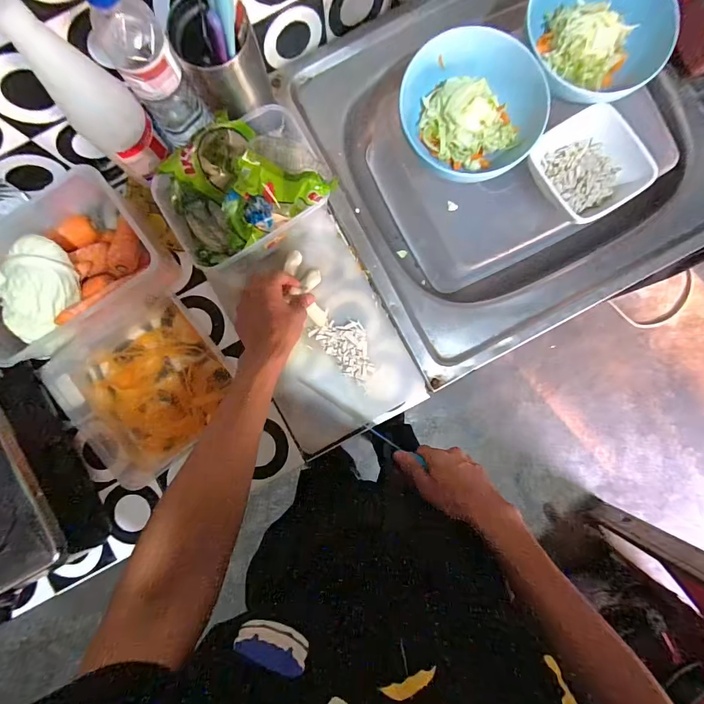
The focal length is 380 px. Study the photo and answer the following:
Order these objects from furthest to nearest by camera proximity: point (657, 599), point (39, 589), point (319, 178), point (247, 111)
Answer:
point (657, 599), point (39, 589), point (247, 111), point (319, 178)

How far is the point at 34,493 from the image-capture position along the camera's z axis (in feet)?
1.411

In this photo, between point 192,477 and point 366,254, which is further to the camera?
point 366,254

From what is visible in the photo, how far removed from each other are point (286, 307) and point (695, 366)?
1.503 meters

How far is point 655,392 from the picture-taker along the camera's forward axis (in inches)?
51.83

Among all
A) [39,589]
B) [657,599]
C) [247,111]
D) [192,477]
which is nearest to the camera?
[192,477]

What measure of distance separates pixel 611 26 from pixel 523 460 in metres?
1.214

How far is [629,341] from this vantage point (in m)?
1.299

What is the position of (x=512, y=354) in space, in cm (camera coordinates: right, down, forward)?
(56.7, 1.0, 134.7)

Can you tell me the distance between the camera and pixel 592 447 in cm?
131.7

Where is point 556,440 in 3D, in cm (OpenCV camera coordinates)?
(70.3, 30.2, 131.0)

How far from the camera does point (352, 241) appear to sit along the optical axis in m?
0.537

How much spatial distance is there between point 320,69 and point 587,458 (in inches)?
54.48

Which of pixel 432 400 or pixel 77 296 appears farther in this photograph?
pixel 432 400

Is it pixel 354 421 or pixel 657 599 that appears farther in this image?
pixel 657 599

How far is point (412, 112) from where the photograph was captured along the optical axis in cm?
47.7

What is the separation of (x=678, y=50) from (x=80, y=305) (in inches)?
32.31

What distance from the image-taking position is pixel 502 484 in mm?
1346

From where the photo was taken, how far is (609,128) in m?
0.463

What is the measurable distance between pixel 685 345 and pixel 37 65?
1701mm

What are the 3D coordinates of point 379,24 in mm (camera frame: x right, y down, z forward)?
(39, -462, 538)

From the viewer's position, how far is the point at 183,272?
0.548 meters

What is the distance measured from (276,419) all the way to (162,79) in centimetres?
42.0
